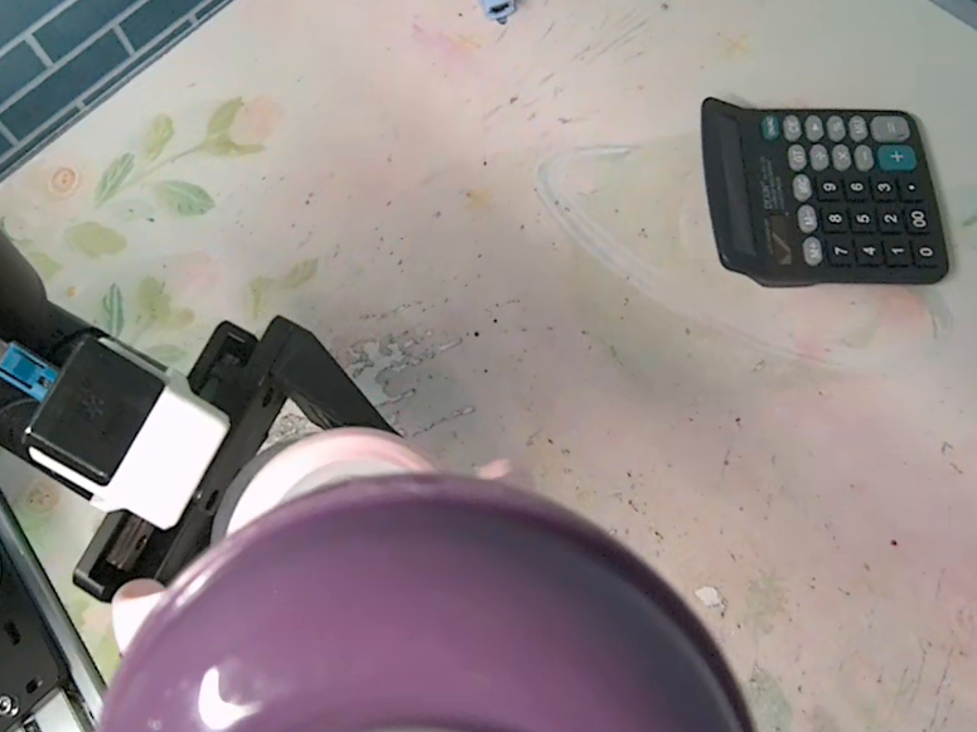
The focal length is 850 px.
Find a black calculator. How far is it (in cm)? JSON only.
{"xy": [816, 179], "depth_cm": 54.7}
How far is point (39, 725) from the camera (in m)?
0.51
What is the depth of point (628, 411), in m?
0.53
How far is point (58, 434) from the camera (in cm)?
23.4
